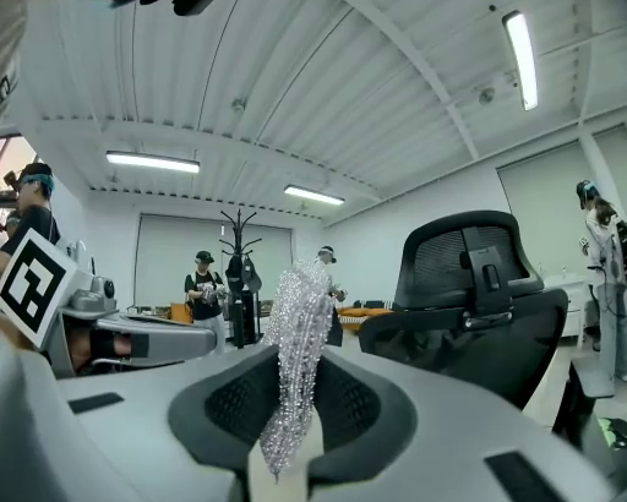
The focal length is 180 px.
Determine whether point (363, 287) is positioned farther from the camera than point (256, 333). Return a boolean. True
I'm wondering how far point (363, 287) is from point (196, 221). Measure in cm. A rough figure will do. Approximately 388cm.
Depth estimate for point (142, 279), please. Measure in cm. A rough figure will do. Approximately 256cm.
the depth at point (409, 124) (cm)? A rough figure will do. Approximately 192cm.
